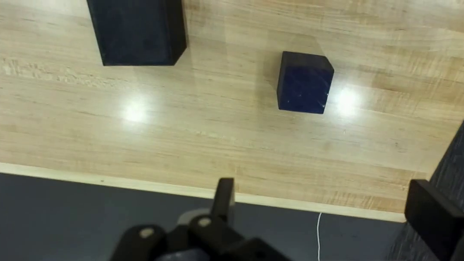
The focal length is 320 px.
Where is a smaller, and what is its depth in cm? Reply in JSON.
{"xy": [306, 74], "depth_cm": 31.5}
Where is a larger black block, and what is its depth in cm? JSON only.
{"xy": [137, 25], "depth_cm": 27.6}
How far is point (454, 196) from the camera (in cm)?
171.7
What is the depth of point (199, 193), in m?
0.459
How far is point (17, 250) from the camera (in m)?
1.873
